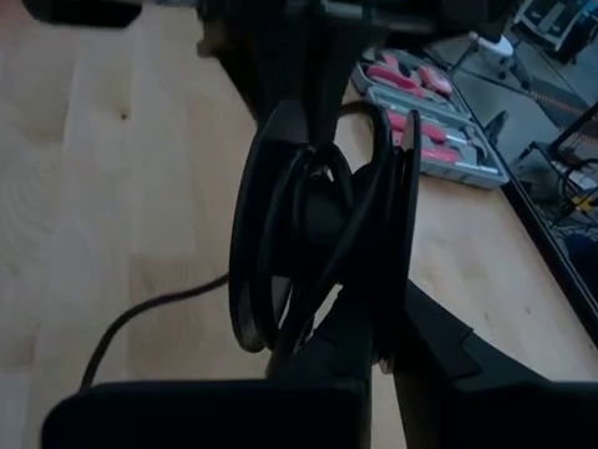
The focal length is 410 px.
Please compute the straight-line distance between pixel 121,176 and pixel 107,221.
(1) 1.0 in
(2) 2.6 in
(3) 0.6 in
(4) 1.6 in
4
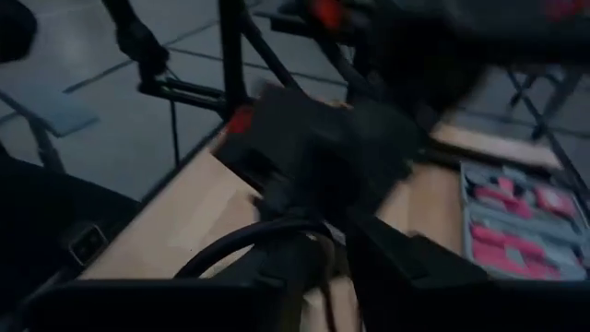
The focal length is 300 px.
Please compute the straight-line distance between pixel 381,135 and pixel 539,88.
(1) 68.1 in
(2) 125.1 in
2
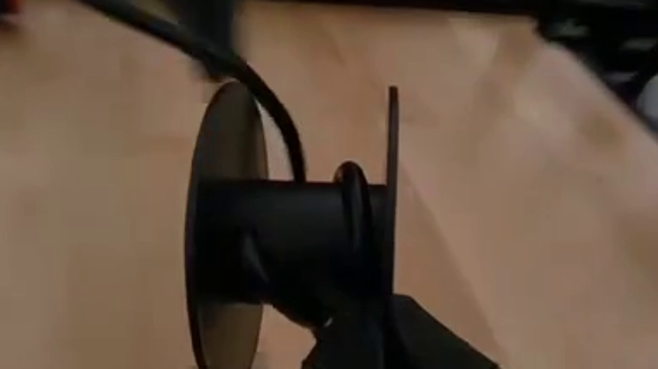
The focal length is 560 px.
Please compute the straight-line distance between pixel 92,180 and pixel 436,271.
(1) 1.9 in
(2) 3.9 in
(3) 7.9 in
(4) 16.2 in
3
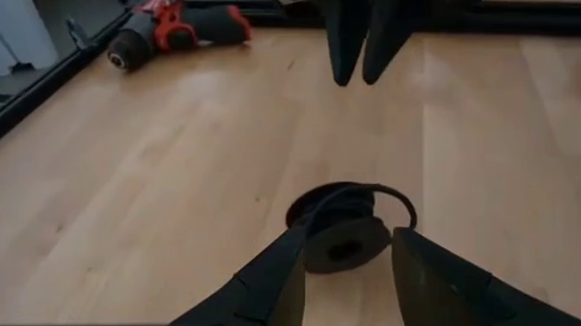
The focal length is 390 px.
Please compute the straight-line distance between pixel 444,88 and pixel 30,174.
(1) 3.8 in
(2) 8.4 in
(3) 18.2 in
3
